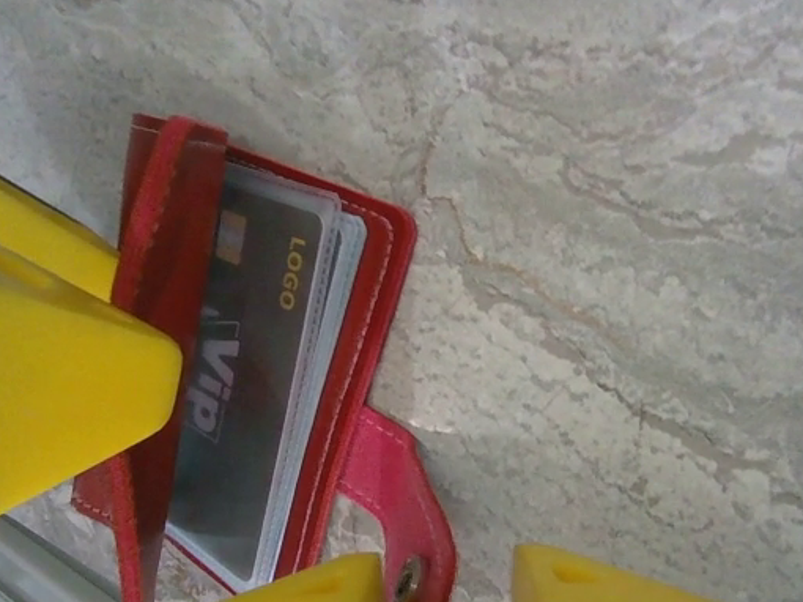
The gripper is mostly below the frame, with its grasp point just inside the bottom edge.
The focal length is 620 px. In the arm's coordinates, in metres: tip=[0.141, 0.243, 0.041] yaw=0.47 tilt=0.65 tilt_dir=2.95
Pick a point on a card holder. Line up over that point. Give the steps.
Card holder: at (361, 457)
Spot straight below the gripper: (522, 520)
Error right in the picture ≈ -0.036 m
Error up in the picture ≈ 0.008 m
Picture right, in the arm's axes = (cos(yaw), sin(yaw)) = (cos(0.47), sin(0.47)) = (0.892, 0.453)
Picture up, in the arm's axes = (-sin(yaw), cos(yaw)) = (-0.453, 0.892)
Move = error right × picture right + error up × picture up = -0.036 × (0.892, 0.453) + 0.008 × (-0.453, 0.892) = (-0.036, -0.009) m
Goal = tip + move = (0.141, 0.243) + (-0.036, -0.009) = (0.105, 0.234) m
Distance to move = √((-0.036)² + (-0.009)²) = 0.037 m
Already lined up (within 0.02 m)? 0.037 ≥ 0.02, so no
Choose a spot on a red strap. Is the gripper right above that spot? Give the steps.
Red strap: at (384, 478)
Spot straight below the gripper: (522, 520)
Error right in the picture ≈ -0.030 m
Error up in the picture ≈ 0.005 m
Picture right, in the arm's axes = (cos(yaw), sin(yaw)) = (cos(0.47), sin(0.47)) = (0.892, 0.453)
Picture up, in the arm's axes = (-sin(yaw), cos(yaw)) = (-0.453, 0.892)
Move = error right × picture right + error up × picture up = -0.030 × (0.892, 0.453) + 0.005 × (-0.453, 0.892) = (-0.029, -0.009) m
Goal = tip + move = (0.141, 0.243) + (-0.029, -0.009) = (0.112, 0.234) m
Distance to move = √((-0.029)² + (-0.009)²) = 0.030 m
Lined up (within 0.02 m)? 0.030 ≥ 0.02, so no
